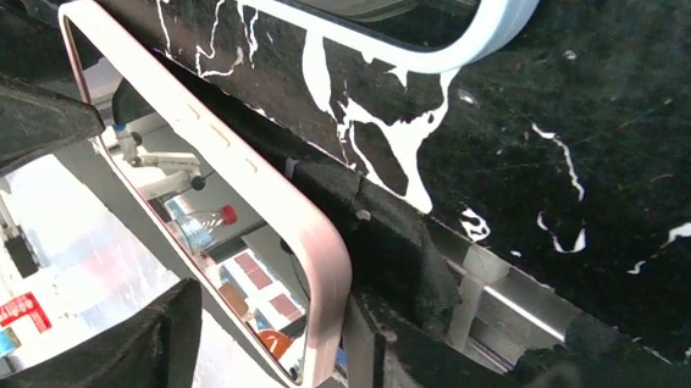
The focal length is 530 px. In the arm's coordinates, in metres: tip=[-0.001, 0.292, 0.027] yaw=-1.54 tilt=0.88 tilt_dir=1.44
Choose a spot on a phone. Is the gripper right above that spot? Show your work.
Phone: pixel (263, 249)
Going straight down, the gripper lands at: (311, 263)
Offset right in the image ~ -0.019 m
Offset up in the image ~ -0.006 m, ignoring height (the point only appears above the landing spot because of the viewpoint)
Image right, in the arm's axes = (cos(yaw), sin(yaw)) = (cos(-1.54), sin(-1.54)) = (0.031, -1.000)
Image up, in the arm's axes = (-sin(yaw), cos(yaw)) = (1.000, 0.031)
Move = offset right * image right + offset up * image up = -0.019 * (0.031, -1.000) + (-0.006) * (1.000, 0.031) = (-0.007, 0.019) m
Goal = tip + move = (-0.001, 0.292) + (-0.007, 0.019) = (-0.008, 0.311) m
Length of the move = sqrt((-0.007)**2 + 0.019**2) = 0.02025 m
Lined up (within 0.02 m)? 0.02025 >= 0.02, so no
